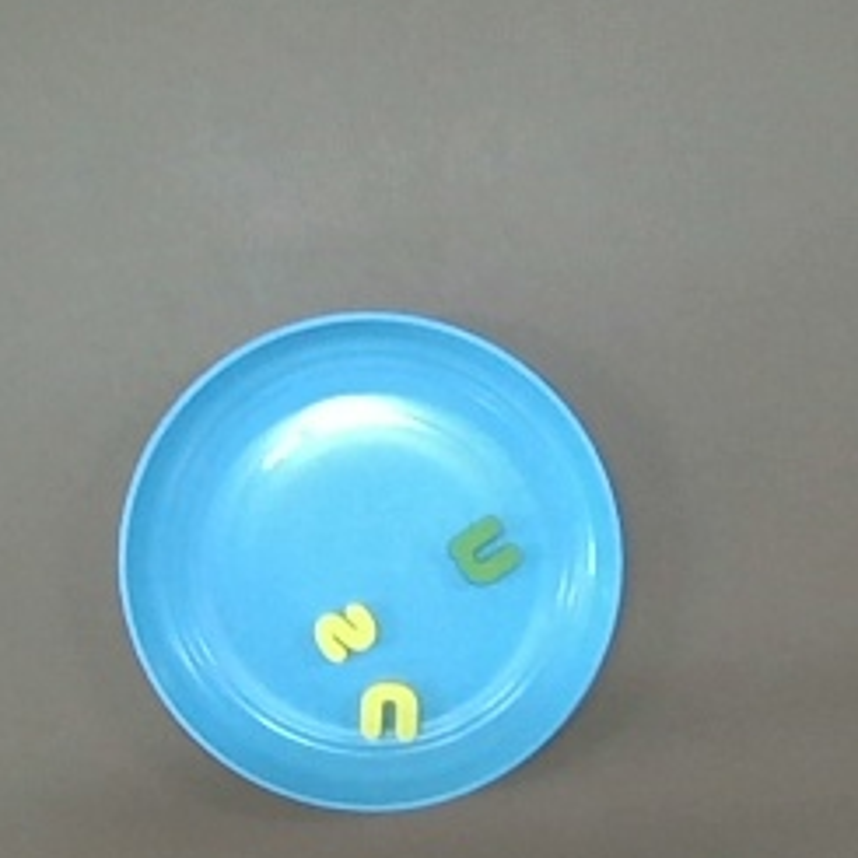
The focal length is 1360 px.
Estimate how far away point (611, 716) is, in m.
0.569
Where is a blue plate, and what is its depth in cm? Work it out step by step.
Position in the image: (369, 544)
Edge pixels: (120, 563), (621, 563)
Span in the image = 621 - 120 = 501 px
Physical span ≈ 19.8 cm
Depth = focal length * physical span / span in the image = 1360 * 19.8 / 501 = 53.7 cm
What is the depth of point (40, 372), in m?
0.549
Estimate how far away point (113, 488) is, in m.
0.555
